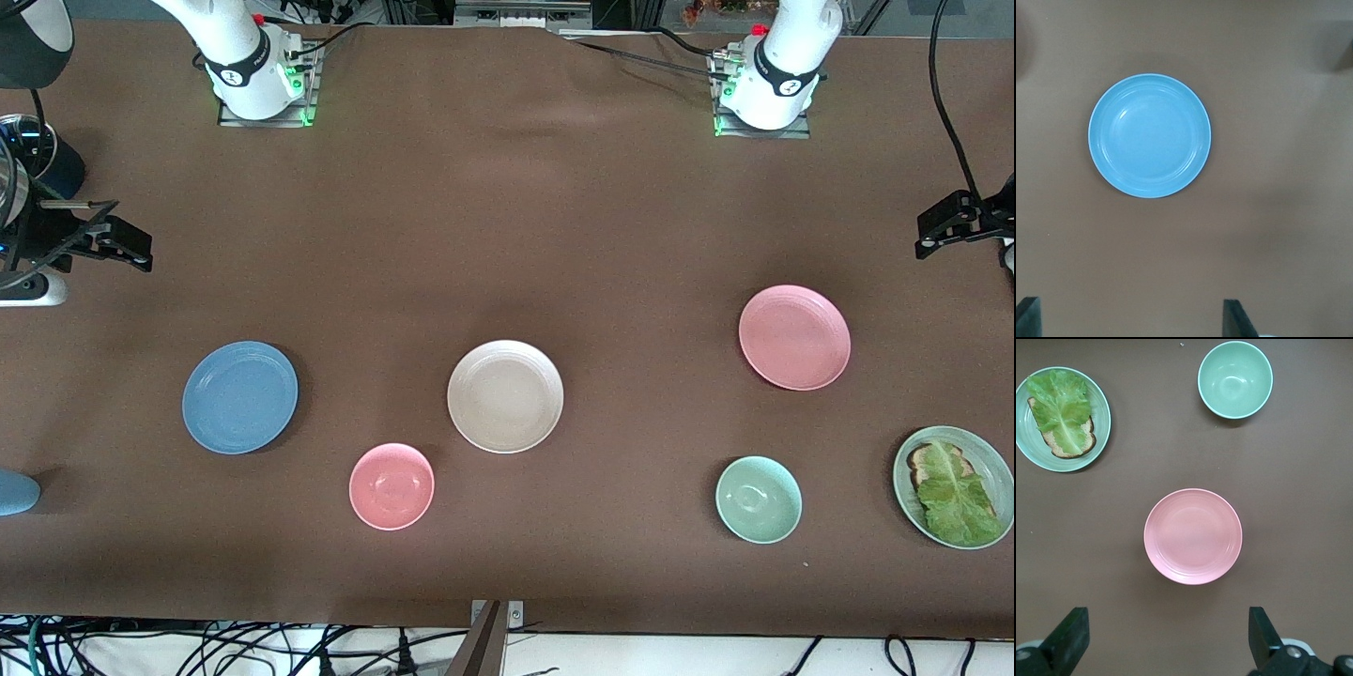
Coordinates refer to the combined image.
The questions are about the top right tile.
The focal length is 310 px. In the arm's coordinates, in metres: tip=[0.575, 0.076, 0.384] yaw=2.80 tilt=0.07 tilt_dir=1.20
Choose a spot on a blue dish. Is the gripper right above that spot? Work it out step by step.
Blue dish: pixel (1149, 135)
Where the gripper would land: (1147, 187)
Offset right in the image ≈ 0.005 m
Offset up in the image ≈ 0.089 m
Image right, in the arm's axes = (cos(yaw), sin(yaw)) = (cos(2.80), sin(2.80)) = (-0.942, 0.335)
Image up, in the arm's axes = (-sin(yaw), cos(yaw)) = (-0.335, -0.942)
Move = offset right · image right + offset up · image up = 0.005 · (-0.942, 0.335) + 0.089 · (-0.335, -0.942) = (-0.035, -0.082) m
Target = tip + move = (0.575, 0.076) + (-0.035, -0.082) = (0.540, -0.006) m
Distance to move = √((-0.035)² + (-0.082)²) = 0.089 m
Lined up (within 0.02 m)? 0.089 ≥ 0.02, so no
